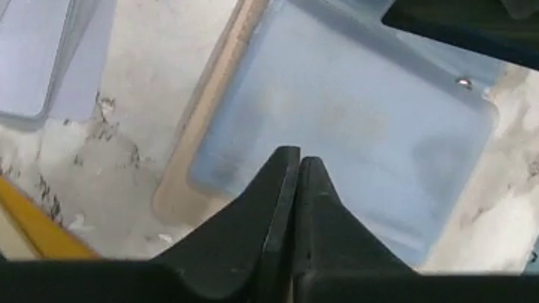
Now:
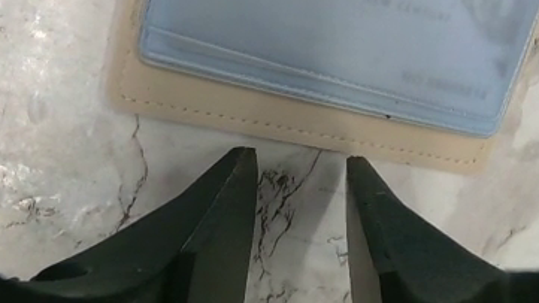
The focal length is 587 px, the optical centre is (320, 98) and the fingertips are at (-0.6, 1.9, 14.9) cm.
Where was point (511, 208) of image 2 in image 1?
[479, 190]
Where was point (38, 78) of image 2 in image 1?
[157, 47]
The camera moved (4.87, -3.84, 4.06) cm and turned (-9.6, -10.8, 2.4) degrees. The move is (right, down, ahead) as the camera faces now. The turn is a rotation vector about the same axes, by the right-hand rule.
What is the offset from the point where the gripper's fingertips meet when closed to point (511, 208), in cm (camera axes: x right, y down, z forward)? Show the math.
Same point in image 1: (479, 190)
Lens distortion: small
Corrected for the turn = (479, 190) rotated by (9.6, 10.8, -2.4) degrees = (605, 84)
Shift in y = 84 − 208 = -124 px
Pixels from centre = 84 − 98 = -14 px
Depth = (focal length × move down − pixels from centre × move ahead) ÷ shift = (587 × (-3.84) − (-14) × 4.06) ÷ (-124) = (-2254.08 − (-56.84)) ÷ (-124) = -2197.24 ÷ (-124) = 17.7 cm
Right of the camera = (x − centre x) × depth ÷ focal length = (511 − 320) × 17.7 ÷ 587 = 5.8 cm
Down from the camera = (y − centre y) × depth ÷ focal length = (208 − 98) × 17.7 ÷ 587 = 3.3 cm
Offset = (right, down, depth) − fingertips = (5.8, 3.3, 17.7) − (-0.6, 1.9, 14.9) = (6.4, 1.4, 2.8) cm
Is that point where the fingertips would close? no
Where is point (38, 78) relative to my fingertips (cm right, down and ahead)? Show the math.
Same point in image 1: (157, 47)
Lens distortion: small
Corrected for the turn = (157, 47) rotated by (9.6, 10.8, -2.4) degrees = (265, -47)
Shift in x = 265 − 38 = 227 px
Pixels from centre = 265 − 320 = -55 px
Depth = (focal length × move right − pixels from centre × move ahead) ÷ shift = (587 × 4.87 − (-55) × 4.06) ÷ 227 = (2858.69 − (-223.3)) ÷ 227 = 3081.99 ÷ 227 = 13.6 cm
Right of the camera = (x − centre x) × depth ÷ focal length = (38 − 320) × 13.6 ÷ 587 = -6.5 cm
Down from the camera = (y − centre y) × depth ÷ focal length = (78 − 98) × 13.6 ÷ 587 = -0.5 cm
Offset = (right, down, depth) − fingertips = (-6.5, -0.5, 13.6) − (-0.6, 1.9, 14.9) = (-5.9, -2.4, -1.3) cm
Is that point where the fingertips would close? no
